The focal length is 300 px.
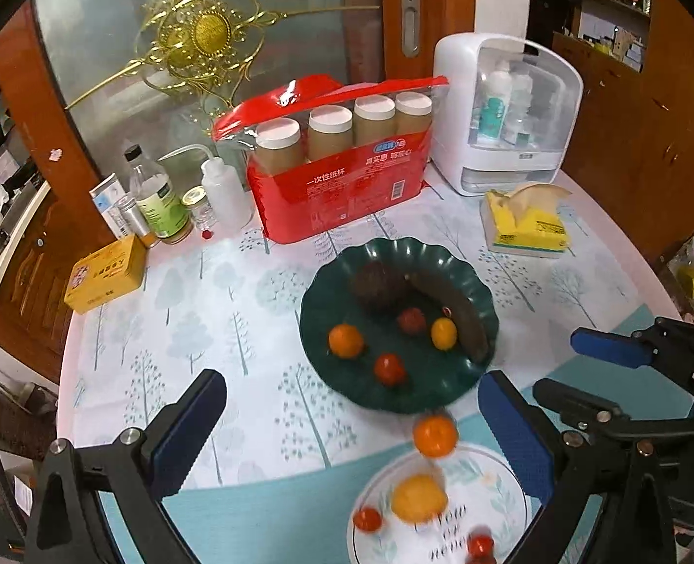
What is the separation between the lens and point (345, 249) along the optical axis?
415mm

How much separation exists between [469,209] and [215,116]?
49.5 centimetres

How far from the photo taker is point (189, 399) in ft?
0.275

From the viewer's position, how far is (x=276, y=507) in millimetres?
250

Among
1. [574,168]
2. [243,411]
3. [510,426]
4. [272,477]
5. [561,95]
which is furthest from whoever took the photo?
[574,168]

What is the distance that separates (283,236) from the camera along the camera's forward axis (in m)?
0.451

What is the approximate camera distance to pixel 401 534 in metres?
0.226

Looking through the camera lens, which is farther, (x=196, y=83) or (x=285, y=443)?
(x=196, y=83)

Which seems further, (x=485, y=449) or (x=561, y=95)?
(x=561, y=95)

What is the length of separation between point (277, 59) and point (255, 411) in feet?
1.819

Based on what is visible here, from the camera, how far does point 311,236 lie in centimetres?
47.5

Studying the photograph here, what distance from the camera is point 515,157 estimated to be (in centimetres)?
42.0

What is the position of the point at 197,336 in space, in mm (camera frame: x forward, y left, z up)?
(381, 209, -75)

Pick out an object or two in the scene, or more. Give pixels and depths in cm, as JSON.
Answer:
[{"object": "yellow fruit", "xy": [443, 332], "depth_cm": 32.8}, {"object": "white storage box", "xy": [507, 112], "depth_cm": 42.9}, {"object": "yellow carton", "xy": [105, 274], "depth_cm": 40.6}, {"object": "dark round fruit", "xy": [380, 283], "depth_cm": 34.1}, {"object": "white leaf-patterned plate", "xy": [492, 509], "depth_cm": 22.8}, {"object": "yellow tissue pack", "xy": [527, 220], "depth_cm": 39.0}]

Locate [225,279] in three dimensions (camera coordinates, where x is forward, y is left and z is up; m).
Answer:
(0.437, 0.186, 0.004)

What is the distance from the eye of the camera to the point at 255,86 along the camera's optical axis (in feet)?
1.443

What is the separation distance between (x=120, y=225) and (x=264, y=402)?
0.450 m

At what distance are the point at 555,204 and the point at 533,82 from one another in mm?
259
